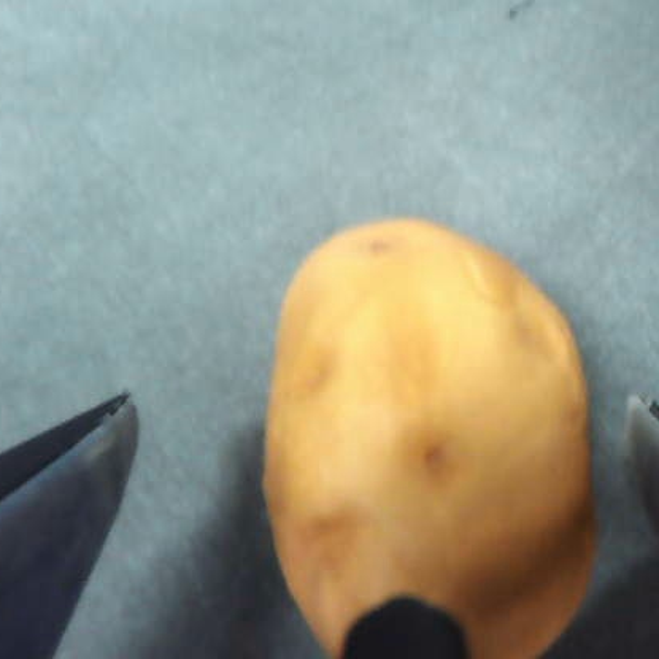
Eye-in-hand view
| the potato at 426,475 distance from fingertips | 28 millimeters |
